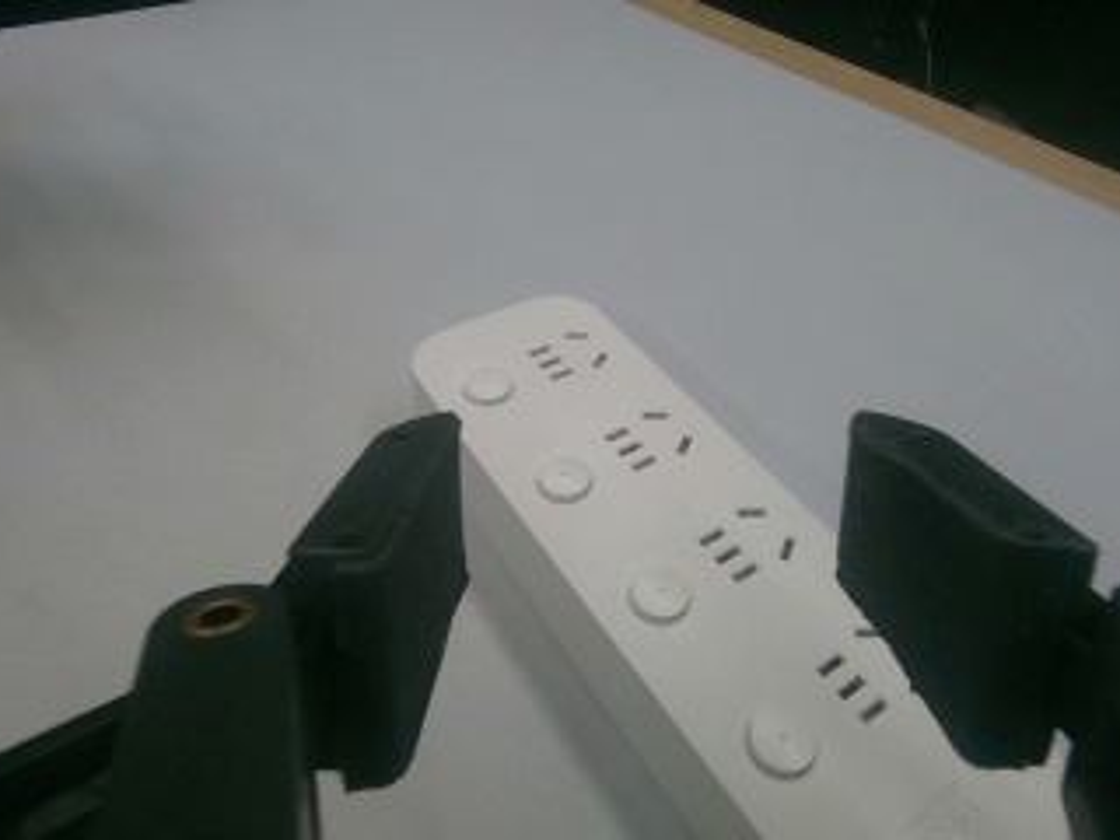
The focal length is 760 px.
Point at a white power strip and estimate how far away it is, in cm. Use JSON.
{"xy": [670, 561], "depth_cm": 19.3}
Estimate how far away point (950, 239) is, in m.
0.37
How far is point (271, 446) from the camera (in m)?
0.25
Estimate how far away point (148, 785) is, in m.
0.05
